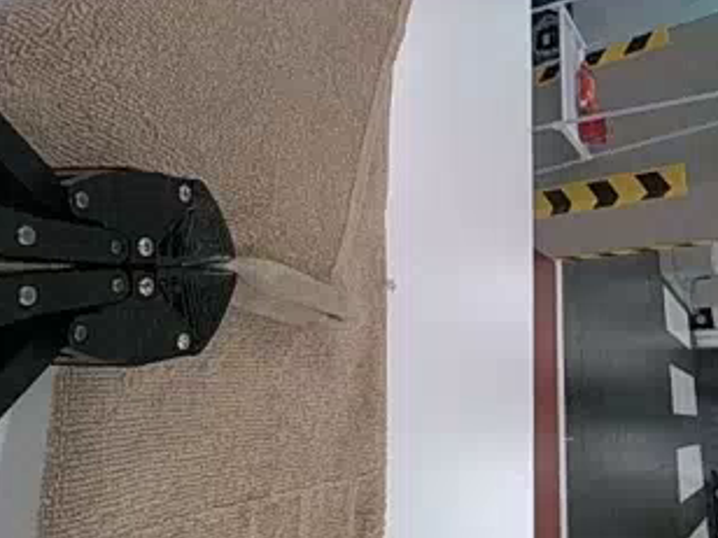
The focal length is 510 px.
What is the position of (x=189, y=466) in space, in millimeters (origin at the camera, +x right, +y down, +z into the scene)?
(-65, 77, 204)

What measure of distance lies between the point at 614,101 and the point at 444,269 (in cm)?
204.5

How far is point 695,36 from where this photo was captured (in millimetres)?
1855

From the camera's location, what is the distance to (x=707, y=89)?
5.817 feet

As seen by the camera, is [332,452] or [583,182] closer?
[332,452]

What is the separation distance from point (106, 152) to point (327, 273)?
0.116 metres

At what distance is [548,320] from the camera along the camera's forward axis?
2.758 m

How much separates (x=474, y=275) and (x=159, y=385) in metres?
0.274

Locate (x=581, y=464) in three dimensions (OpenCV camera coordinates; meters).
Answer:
(1.341, 1.180, 2.937)

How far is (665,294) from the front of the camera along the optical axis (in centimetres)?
579.0

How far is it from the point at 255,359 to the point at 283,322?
0.021 m

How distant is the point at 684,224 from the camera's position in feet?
6.947

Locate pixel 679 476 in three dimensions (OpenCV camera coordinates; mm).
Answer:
(3405, 2210, 5077)

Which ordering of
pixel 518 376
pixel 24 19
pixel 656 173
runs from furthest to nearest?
pixel 656 173 → pixel 518 376 → pixel 24 19

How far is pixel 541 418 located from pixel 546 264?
0.855 metres

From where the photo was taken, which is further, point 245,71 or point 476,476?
point 476,476

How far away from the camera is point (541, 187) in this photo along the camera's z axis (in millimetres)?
2127

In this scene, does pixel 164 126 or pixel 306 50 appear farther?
pixel 306 50

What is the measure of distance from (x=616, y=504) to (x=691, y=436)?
133.10 inches

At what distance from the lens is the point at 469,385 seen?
1.263 feet

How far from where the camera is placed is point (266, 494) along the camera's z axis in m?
0.228

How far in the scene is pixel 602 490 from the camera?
10.468 feet

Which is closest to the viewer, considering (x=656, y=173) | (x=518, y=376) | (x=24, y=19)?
(x=24, y=19)
